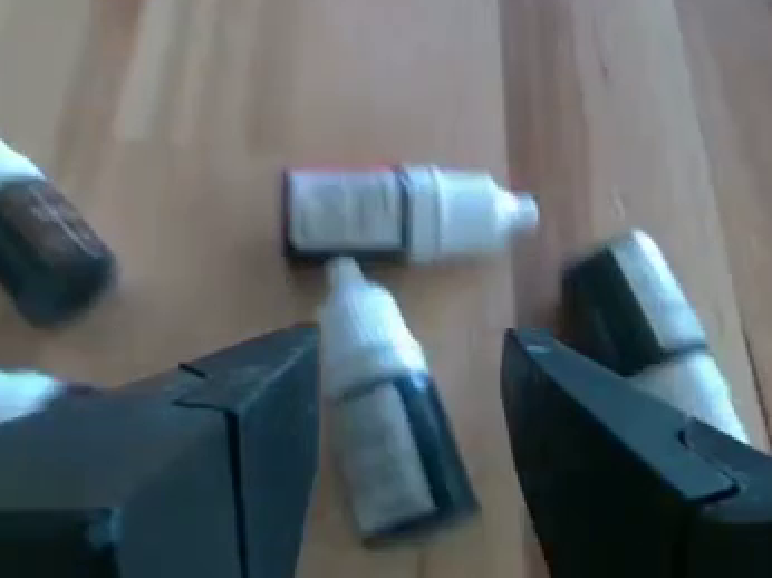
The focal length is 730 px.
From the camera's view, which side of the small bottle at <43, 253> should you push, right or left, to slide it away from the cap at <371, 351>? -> Right.
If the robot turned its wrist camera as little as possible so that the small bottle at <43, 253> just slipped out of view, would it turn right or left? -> Right.
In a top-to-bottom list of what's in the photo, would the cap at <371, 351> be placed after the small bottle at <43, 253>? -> Yes.
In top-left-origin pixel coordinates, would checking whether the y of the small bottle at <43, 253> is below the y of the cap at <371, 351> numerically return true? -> Yes.
